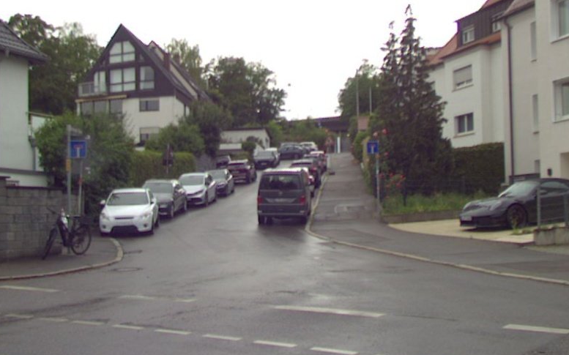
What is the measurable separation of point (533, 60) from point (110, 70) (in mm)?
45787

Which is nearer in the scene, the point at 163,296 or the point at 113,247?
the point at 163,296

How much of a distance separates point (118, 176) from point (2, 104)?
5565mm

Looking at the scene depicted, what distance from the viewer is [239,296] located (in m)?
11.5

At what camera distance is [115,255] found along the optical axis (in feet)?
64.2

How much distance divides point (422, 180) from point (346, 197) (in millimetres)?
8461

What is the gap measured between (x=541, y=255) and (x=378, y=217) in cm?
1294

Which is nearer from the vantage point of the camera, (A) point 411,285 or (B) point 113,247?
(A) point 411,285

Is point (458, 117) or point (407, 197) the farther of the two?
point (458, 117)

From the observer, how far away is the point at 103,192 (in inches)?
1056

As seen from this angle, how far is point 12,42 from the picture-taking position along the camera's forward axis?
2945 centimetres

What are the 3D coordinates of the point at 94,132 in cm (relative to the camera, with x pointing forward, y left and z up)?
(2815, 749, 169)

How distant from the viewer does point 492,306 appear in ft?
32.0

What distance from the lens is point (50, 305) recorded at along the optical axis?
1107cm

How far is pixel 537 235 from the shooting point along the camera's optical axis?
64.9ft

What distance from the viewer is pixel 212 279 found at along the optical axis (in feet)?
45.1

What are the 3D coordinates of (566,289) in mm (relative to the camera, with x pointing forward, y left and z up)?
(11278, -4162, -1624)

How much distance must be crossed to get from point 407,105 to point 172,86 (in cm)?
3954

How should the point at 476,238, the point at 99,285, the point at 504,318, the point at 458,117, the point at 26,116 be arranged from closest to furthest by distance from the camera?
the point at 504,318, the point at 99,285, the point at 476,238, the point at 26,116, the point at 458,117

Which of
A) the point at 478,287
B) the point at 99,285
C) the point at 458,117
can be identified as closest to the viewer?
the point at 478,287

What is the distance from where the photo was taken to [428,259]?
16.3 meters

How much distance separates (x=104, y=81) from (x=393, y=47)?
140ft

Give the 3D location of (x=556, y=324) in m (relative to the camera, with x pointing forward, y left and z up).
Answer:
(8.34, -2.97, -1.58)
